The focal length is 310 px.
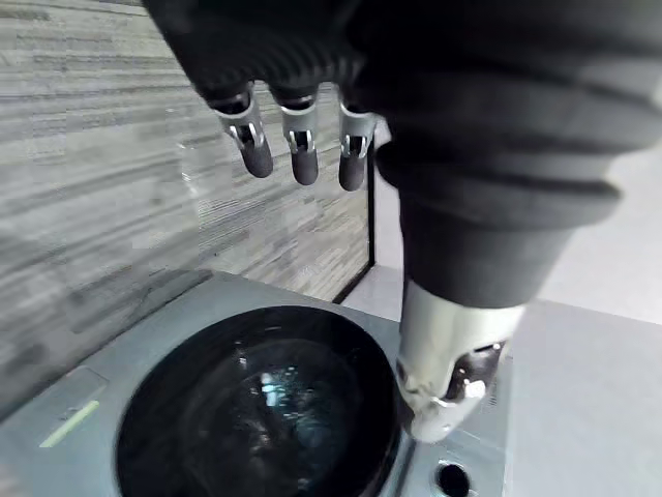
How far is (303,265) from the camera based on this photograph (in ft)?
4.10

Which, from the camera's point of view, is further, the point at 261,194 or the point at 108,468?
the point at 261,194

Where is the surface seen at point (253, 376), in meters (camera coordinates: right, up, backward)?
(-0.155, -0.211, -0.556)

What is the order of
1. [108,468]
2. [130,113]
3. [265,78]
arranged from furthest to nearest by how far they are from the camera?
[130,113] → [108,468] → [265,78]

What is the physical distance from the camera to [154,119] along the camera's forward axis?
66.4 centimetres

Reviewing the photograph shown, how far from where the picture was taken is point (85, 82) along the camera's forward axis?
0.55 metres

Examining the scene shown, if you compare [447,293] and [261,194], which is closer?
[447,293]

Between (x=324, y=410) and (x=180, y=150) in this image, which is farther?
(x=180, y=150)

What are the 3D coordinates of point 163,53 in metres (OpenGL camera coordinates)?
(-0.372, 0.431, -0.655)

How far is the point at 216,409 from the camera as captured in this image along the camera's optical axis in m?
0.51

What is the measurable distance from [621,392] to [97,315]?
1.53 meters

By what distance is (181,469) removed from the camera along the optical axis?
1.426 ft

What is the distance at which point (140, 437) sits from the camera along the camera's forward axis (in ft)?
1.48

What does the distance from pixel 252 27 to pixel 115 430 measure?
620 mm

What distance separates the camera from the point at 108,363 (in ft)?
1.97

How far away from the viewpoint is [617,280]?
1.25m

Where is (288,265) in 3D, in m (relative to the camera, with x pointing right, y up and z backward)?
(-0.195, -0.027, -1.155)

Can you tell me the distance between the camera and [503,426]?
0.43 meters

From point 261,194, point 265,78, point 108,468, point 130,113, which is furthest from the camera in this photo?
point 261,194

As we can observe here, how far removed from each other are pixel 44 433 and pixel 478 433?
25.74 inches

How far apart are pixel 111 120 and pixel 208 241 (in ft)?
1.10

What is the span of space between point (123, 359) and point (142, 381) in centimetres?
11.3

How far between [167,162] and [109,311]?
1.130 ft
